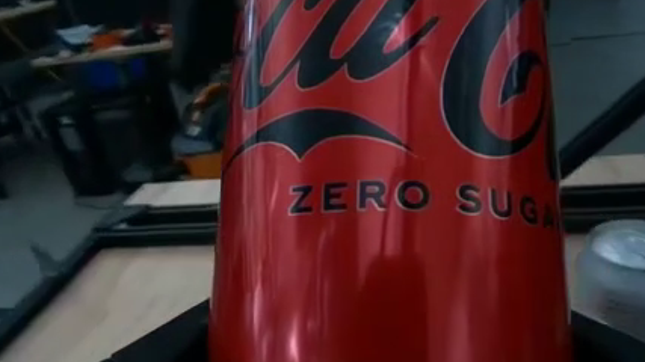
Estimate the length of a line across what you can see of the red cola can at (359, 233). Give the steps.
Actual span: about 5.8 cm
Endpoints: (219, 233), (561, 233)
Apparent span = 561 - 219 = 342 px
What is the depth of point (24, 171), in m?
3.35
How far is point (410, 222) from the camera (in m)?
0.07
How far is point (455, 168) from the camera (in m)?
0.07
